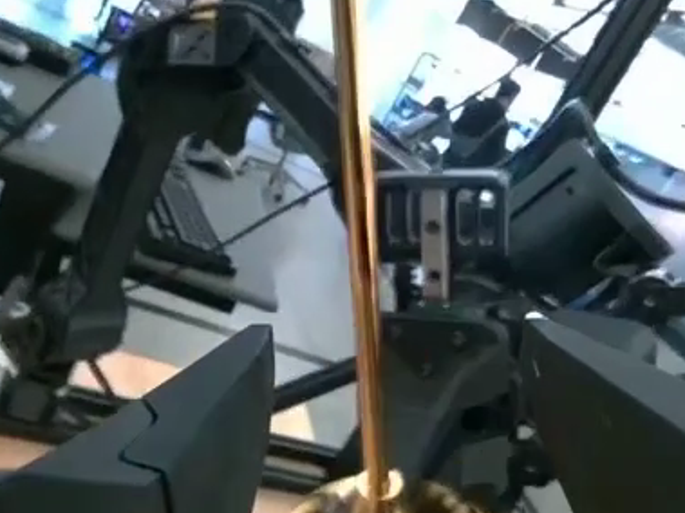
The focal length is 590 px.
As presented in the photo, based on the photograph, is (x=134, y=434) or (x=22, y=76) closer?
(x=134, y=434)

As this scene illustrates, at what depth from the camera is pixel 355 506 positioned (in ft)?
0.53

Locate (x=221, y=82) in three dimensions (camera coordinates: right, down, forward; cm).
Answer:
(-9.9, -14.3, 47.4)

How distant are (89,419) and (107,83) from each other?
0.81 meters

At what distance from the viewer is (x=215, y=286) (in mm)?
868

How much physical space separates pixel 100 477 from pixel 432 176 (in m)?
0.19

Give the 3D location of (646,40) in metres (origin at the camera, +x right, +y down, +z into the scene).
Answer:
(0.281, -0.200, 0.533)

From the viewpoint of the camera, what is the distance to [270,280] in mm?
973

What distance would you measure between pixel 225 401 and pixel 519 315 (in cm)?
19.0

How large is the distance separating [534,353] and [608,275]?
0.654ft

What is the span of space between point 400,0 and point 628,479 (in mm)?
4501

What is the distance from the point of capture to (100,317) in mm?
543

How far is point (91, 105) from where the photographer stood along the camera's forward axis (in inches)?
40.69

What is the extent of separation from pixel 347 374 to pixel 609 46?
410 mm

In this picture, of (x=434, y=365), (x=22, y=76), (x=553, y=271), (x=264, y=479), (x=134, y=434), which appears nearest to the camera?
(x=134, y=434)

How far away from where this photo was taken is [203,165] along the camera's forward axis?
130.8 centimetres

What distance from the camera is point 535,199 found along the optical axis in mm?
297

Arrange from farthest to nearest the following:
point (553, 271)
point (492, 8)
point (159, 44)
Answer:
1. point (492, 8)
2. point (159, 44)
3. point (553, 271)

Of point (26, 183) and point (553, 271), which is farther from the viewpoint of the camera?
point (26, 183)

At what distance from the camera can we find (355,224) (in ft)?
0.40

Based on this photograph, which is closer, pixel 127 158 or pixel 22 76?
pixel 127 158

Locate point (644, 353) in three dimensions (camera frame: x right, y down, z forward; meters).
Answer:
(0.122, 0.039, 0.236)

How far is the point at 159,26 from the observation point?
0.43m
